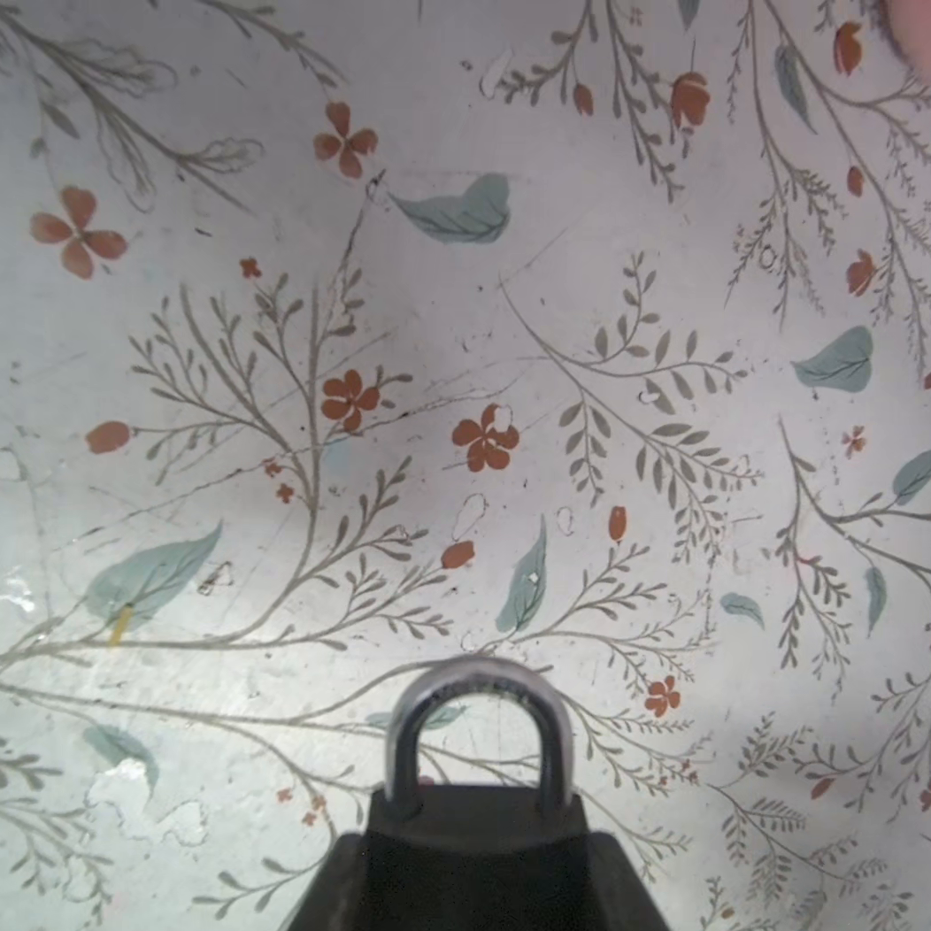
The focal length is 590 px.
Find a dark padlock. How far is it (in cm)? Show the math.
Position in the image: (475, 853)
Endpoints: (367, 829), (587, 829)
Span in the image = 587 - 367 = 220 px
True span ≈ 3.2 cm
Depth = focal length * true span / span in the image = 590 * 3.2 / 220 = 8.6 cm
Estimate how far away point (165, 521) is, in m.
0.131
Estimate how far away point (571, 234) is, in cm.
14.6
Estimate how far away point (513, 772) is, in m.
0.183
